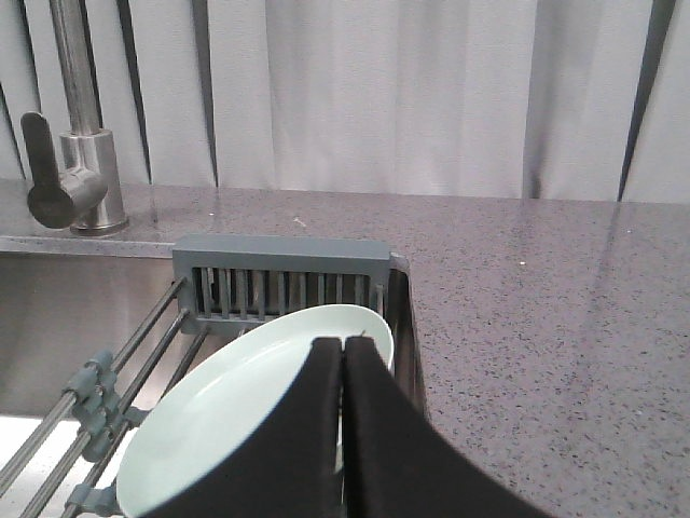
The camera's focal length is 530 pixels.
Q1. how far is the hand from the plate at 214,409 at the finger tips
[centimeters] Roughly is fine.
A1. 27 centimeters

